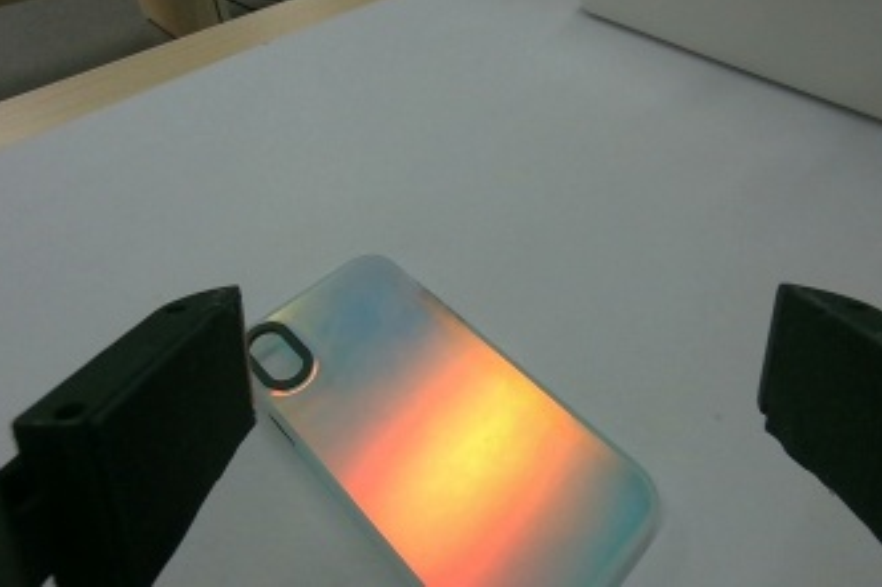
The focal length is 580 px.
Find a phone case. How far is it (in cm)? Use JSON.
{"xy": [495, 492], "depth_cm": 18.4}
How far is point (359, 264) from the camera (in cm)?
25.2
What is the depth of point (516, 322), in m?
0.232
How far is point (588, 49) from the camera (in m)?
0.395
